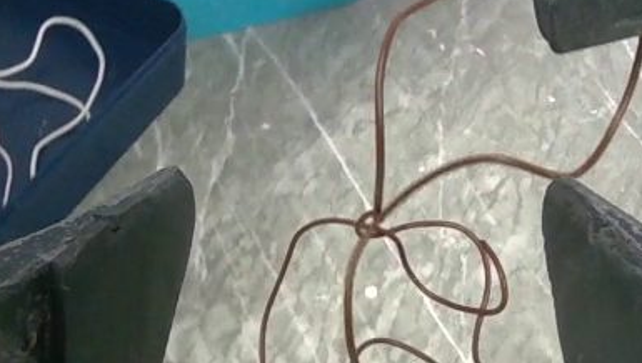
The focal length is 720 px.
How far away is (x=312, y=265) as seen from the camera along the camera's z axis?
438 millimetres

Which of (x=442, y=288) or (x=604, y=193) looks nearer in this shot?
(x=442, y=288)

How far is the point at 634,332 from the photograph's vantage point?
9.2 centimetres

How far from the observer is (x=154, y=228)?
0.130 m

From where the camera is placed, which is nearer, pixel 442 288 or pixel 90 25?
pixel 442 288

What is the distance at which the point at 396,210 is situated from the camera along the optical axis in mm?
467

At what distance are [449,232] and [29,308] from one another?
39.5 cm

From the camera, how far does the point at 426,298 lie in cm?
44.0

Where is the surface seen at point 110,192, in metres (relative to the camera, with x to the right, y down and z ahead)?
(-0.122, 0.005, 0.441)

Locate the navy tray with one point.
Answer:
[72,140]

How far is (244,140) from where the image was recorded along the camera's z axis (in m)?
0.476

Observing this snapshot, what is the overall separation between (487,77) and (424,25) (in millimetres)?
66

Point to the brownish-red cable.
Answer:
[371, 223]

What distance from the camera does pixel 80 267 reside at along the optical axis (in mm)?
102

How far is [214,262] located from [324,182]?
0.288ft

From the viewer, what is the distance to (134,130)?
0.449m

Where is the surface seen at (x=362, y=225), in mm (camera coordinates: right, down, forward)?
(27, 27, 452)

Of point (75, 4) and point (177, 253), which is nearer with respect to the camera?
point (177, 253)

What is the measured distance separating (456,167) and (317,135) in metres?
0.097
